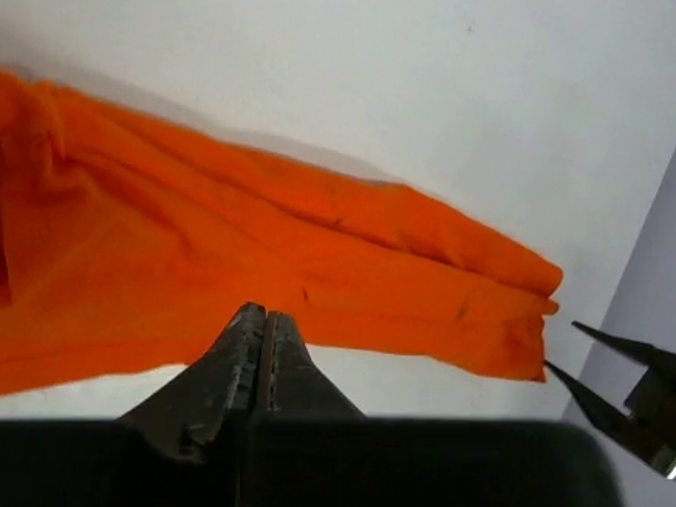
As far as I can tell, pixel [33, 192] is 21.1 centimetres from the camera.
The distance from the camera to pixel [437, 371] minus the distance to pixel [98, 277] comes out to 32.2 centimetres.
The nearer to the camera, of pixel [127, 20] and pixel [299, 248], is pixel [127, 20].
Seen from the camera, pixel [642, 118] lies at a depth of 70.3 centimetres.
The scene depth at pixel [404, 308] is 44.2 centimetres.
The straight-line distance between pixel [299, 248] and pixel [127, 20] is 13.2 centimetres.
The vector from pixel [642, 118] to pixel [33, 192] has a length of 67.8 centimetres.
